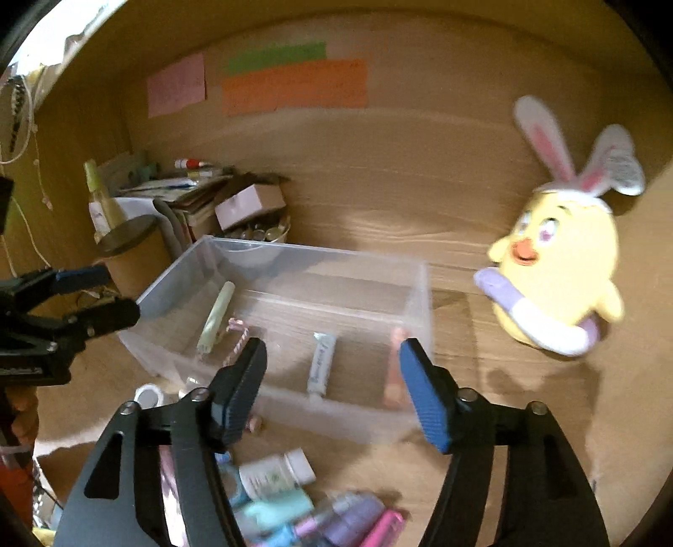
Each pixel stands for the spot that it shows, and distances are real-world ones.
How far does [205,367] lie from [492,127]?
14.47 inches

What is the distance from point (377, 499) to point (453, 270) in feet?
1.01

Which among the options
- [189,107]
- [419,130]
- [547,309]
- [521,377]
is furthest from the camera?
[189,107]

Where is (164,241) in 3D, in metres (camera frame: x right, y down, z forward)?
(-0.214, -0.049, 0.283)

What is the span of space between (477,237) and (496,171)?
0.317 ft

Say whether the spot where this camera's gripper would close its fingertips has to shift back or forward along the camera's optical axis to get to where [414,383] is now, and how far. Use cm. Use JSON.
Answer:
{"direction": "back", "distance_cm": 3.5}

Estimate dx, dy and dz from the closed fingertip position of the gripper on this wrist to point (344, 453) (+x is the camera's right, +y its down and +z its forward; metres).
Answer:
(0.009, 0.099, 0.042)

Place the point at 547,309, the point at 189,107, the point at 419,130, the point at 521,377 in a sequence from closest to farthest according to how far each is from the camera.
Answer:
the point at 547,309, the point at 521,377, the point at 419,130, the point at 189,107

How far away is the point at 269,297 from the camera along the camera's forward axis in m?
0.31

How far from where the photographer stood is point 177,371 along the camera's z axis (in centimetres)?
17.7

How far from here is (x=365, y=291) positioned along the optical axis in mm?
276

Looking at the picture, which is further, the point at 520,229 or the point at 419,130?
the point at 419,130

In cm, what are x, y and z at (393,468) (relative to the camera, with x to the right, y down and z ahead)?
(4.8, 14.5, 15.7)

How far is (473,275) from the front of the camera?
0.34 meters

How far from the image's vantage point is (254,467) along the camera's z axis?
138 millimetres

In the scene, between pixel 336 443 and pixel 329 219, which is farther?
pixel 329 219

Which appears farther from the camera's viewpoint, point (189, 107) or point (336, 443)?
point (189, 107)

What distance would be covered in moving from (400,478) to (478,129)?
0.36 metres

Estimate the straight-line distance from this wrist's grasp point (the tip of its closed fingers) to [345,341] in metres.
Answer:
0.13

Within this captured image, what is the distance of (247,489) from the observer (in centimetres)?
12.6

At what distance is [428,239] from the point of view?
1.114 ft

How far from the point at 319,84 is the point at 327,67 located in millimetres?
25

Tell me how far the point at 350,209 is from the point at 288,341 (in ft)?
0.64

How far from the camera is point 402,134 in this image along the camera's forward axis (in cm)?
26.6

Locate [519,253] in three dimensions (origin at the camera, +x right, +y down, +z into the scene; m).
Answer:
(0.189, -0.026, 0.212)

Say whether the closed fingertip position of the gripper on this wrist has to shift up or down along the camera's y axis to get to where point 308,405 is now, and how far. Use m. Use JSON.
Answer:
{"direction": "down", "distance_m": 0.035}

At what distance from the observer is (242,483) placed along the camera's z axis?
129 millimetres
